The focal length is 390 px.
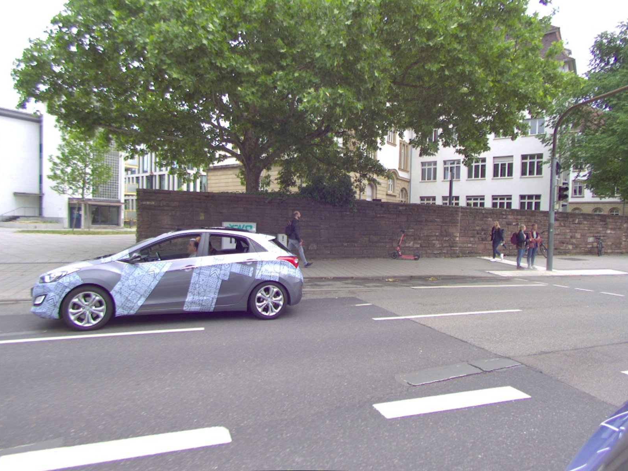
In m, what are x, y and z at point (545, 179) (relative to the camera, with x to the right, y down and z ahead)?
(20.09, -4.69, 34.55)

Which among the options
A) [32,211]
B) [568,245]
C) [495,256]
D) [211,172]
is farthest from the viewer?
[32,211]

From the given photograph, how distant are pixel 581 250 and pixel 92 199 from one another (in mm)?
41306

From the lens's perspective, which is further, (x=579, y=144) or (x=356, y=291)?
(x=579, y=144)

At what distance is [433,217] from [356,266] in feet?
19.0

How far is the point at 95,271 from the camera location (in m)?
5.45

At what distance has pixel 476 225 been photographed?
60.4ft

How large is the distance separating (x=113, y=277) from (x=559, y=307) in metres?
7.93

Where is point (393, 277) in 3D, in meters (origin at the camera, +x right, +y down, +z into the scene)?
(2.42, 1.23, 12.05)

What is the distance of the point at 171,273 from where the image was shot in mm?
5812

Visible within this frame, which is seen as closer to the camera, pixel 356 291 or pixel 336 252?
pixel 356 291

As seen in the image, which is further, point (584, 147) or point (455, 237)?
point (584, 147)

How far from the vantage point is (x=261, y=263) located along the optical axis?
249 inches

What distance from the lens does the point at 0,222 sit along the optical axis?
3497cm

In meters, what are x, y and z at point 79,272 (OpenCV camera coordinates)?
(-3.32, 0.51, 5.40)

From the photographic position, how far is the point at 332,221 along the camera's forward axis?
604 inches

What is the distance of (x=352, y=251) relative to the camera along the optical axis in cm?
1578

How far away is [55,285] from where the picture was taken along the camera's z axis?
5.49 m

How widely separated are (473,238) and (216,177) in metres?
25.3

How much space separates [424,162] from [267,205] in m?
34.0

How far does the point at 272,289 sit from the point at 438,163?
36.9 metres

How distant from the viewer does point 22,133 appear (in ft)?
129

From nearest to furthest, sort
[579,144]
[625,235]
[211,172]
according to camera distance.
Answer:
[625,235]
[579,144]
[211,172]
